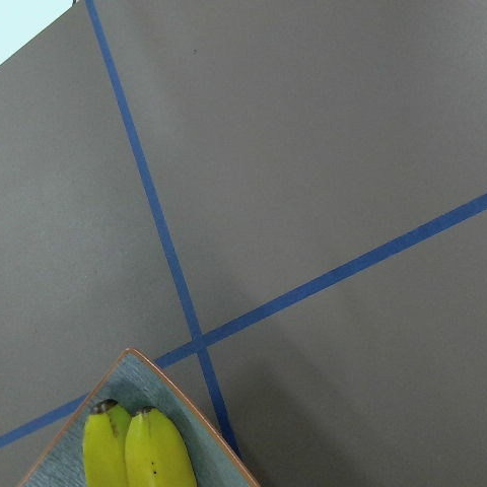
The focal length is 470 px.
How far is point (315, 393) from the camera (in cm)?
34.0
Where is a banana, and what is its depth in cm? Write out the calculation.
Pixel: (157, 461)
Edges: (125, 446), (185, 446)
Apparent size = 185 − 125 = 60 px
True size ≈ 3.8 cm
Distance = focal length × true size / apparent size = 470 × 3.8 / 60 = 29.8 cm
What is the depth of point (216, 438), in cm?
29.8
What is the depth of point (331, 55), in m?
0.380
